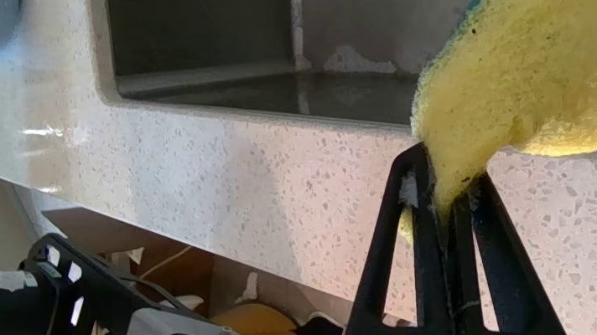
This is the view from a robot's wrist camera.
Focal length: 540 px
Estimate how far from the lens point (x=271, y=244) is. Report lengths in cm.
34.7 cm
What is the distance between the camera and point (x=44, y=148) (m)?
0.564 m
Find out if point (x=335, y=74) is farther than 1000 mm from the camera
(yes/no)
No
